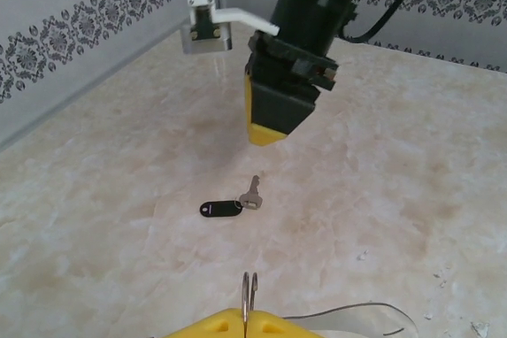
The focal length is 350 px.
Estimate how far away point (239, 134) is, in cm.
48.3
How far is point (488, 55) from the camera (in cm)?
61.0
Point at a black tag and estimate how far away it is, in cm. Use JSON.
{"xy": [219, 208], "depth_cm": 39.7}
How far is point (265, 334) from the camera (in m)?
0.078
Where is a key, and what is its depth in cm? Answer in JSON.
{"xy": [249, 199], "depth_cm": 40.5}
